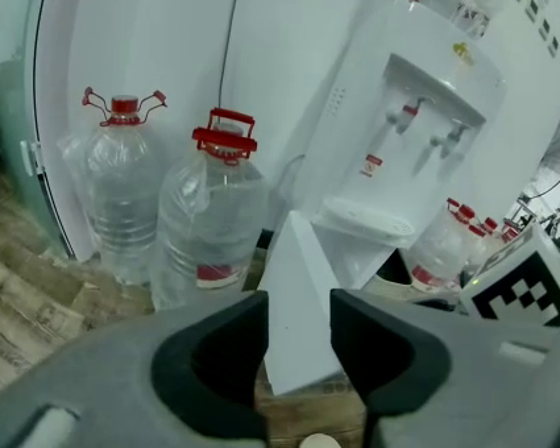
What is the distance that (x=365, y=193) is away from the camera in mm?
393

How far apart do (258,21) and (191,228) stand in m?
0.520

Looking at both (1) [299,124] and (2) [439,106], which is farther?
(1) [299,124]

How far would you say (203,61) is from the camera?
410mm

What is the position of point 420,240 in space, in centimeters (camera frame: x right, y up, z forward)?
(52.9, -7.6, 65.0)

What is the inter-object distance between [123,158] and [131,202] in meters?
0.101

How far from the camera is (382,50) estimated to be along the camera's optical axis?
0.680 ft

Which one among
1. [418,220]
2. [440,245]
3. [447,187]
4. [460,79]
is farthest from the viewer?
[440,245]

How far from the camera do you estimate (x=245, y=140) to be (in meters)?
0.304

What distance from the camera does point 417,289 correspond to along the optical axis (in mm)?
696

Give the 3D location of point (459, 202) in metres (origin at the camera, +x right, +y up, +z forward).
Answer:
(0.818, 0.076, 0.702)

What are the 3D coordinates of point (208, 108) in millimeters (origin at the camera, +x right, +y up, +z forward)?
(-208, 317, 492)

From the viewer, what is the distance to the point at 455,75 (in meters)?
0.198

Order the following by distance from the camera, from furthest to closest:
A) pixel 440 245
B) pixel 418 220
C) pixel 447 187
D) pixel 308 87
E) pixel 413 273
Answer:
pixel 413 273 → pixel 440 245 → pixel 308 87 → pixel 418 220 → pixel 447 187

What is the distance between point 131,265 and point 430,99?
0.824 metres

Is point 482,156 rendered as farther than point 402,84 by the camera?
Yes

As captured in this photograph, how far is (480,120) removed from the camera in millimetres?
236

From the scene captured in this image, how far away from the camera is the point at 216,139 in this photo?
0.292 meters

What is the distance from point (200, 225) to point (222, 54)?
0.439m

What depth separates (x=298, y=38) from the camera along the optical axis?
37.6cm

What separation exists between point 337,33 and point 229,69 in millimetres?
303

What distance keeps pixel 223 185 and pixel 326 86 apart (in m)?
0.393

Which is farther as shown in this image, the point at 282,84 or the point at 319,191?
the point at 282,84
